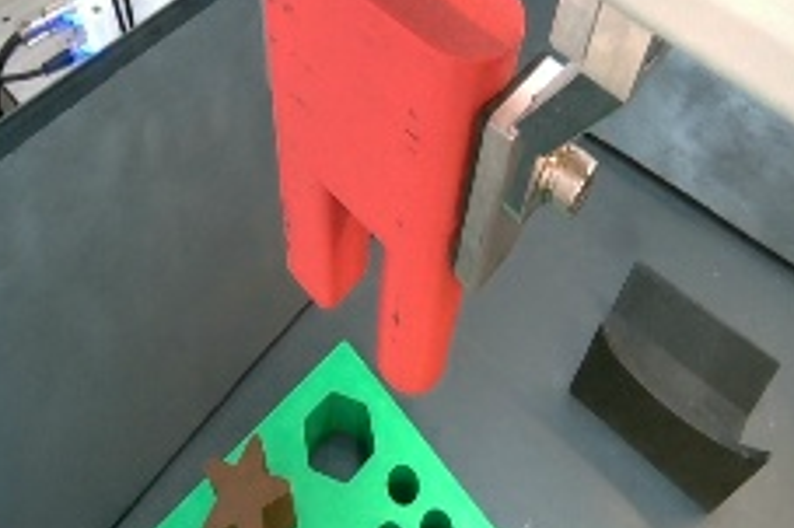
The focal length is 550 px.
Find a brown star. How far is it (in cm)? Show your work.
Position in the image: (253, 508)
Opposite edges: (216, 508), (293, 512)
Span in the image = √((293 - 216)² + (512 - 508)²) = 77 px
Real span ≈ 4.8 cm
Distance = focal length × real span / span in the image = 550 × 4.8 / 77 = 34.3 cm
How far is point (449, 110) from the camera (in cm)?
11.4
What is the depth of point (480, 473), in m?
0.43
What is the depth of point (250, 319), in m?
0.47
